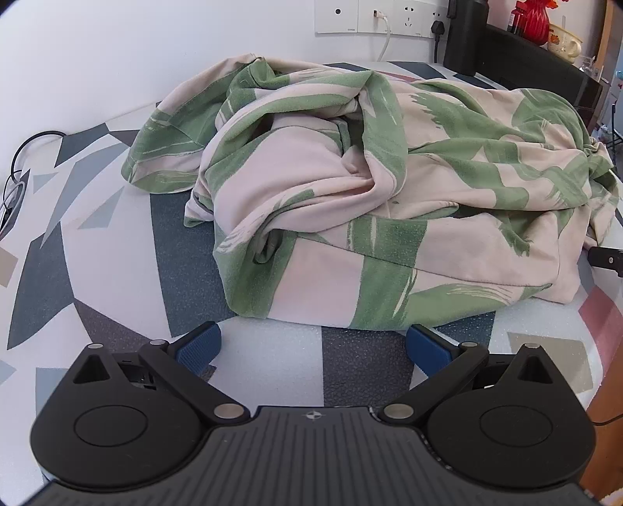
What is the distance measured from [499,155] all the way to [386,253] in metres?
0.157

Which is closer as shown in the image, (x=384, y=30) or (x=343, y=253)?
(x=343, y=253)

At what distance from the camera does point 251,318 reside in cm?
15.7

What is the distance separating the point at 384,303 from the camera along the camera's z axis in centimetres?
14.9

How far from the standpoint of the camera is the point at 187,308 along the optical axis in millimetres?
161

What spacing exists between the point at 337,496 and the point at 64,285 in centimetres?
24.3

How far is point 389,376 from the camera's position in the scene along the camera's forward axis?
0.138 meters

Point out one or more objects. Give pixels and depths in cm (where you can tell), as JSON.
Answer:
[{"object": "table", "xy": [109, 241], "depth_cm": 19.4}, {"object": "crumpled garment", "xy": [370, 194]}]

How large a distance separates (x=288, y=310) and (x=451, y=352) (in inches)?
3.40

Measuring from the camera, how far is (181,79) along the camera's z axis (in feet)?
1.219

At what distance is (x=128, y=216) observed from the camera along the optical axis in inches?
8.29

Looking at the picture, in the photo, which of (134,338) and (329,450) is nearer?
(329,450)

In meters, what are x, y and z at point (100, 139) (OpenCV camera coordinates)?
(-0.306, -0.172, 0.311)

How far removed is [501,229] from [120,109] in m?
0.528

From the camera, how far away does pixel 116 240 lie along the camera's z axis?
195 mm

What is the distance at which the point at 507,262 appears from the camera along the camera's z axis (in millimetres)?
152

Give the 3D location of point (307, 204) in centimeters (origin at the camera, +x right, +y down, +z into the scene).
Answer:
(-0.2, -2.5, 13.5)
